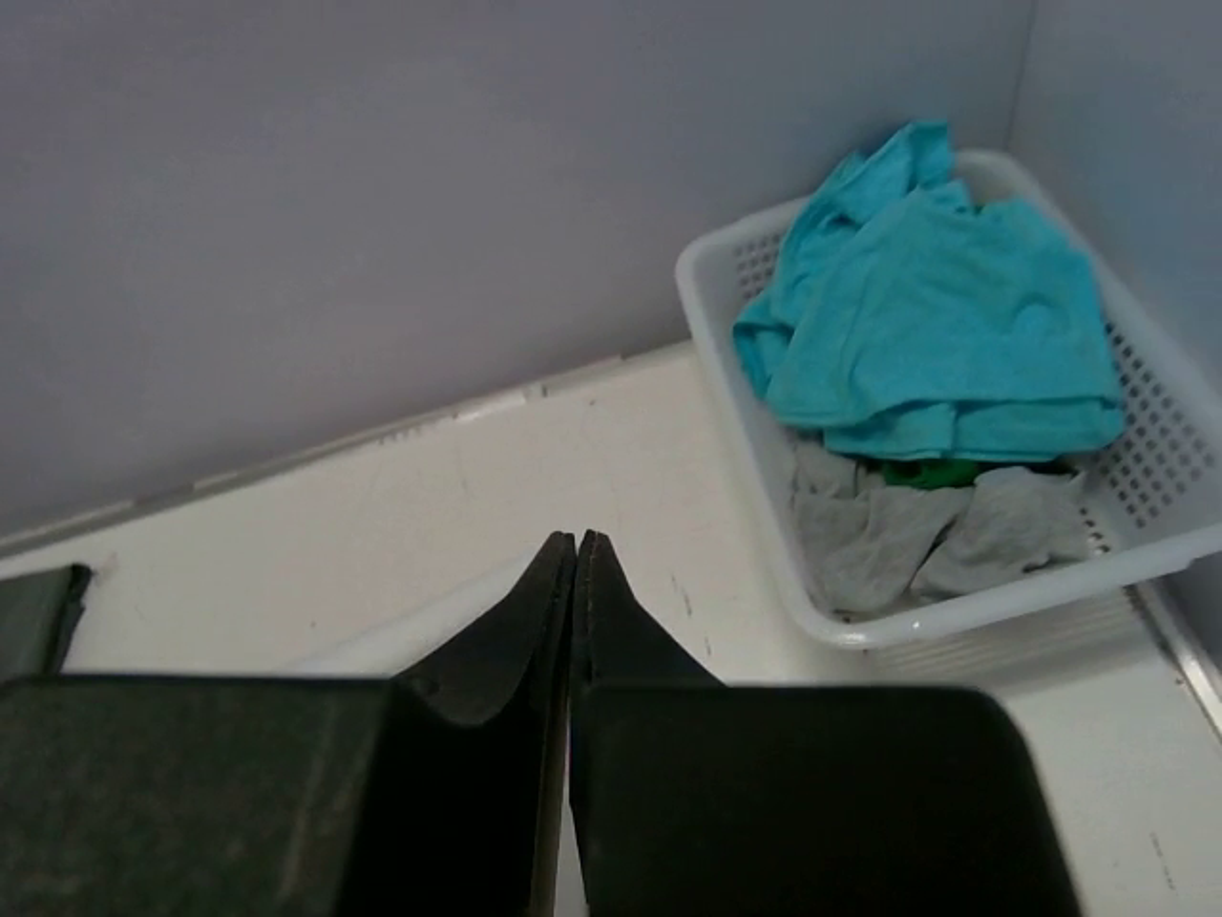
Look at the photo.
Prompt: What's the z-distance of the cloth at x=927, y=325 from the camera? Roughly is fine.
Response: Roughly 483 millimetres

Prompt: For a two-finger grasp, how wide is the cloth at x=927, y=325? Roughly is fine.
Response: Roughly 250 millimetres

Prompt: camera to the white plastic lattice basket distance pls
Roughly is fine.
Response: Roughly 458 millimetres

